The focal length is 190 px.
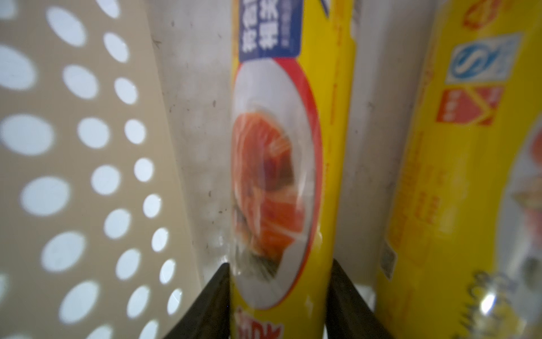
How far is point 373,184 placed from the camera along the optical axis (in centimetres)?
8.6

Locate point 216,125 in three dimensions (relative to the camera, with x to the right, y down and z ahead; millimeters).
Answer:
(-27, -19, 92)

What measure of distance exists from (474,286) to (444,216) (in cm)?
1.9

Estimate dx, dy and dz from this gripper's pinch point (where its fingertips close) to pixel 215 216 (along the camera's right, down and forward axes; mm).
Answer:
(-31, -26, 6)

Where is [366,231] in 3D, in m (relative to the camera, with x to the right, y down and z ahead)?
(0.045, 0.029, 0.090)

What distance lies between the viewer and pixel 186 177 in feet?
0.325

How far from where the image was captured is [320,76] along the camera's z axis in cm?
5.9

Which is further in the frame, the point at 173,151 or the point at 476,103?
the point at 173,151

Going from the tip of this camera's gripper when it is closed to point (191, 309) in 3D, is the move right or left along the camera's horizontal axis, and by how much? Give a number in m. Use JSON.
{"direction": "left", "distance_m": 0.030}

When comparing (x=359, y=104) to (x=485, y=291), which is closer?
(x=485, y=291)

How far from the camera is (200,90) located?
8.9 centimetres

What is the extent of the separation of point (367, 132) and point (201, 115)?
0.251ft

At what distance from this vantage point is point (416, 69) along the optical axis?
0.075m

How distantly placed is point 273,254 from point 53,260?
0.072m

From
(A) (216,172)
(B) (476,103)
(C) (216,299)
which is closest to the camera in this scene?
(B) (476,103)

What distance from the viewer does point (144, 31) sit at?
0.085 m

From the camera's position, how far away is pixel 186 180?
0.099 meters

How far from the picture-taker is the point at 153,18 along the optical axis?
0.280ft

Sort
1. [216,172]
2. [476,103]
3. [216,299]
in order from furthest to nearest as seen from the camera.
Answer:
[216,172]
[216,299]
[476,103]

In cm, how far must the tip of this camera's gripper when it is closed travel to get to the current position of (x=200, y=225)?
4.6

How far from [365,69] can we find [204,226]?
10.4 cm

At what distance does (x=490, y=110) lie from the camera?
0.051 metres

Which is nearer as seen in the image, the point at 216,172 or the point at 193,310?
the point at 193,310

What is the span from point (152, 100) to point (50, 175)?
4.5cm

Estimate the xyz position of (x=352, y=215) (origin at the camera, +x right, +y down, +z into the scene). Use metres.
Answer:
(0.038, 0.022, 0.090)

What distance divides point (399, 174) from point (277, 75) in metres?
0.063
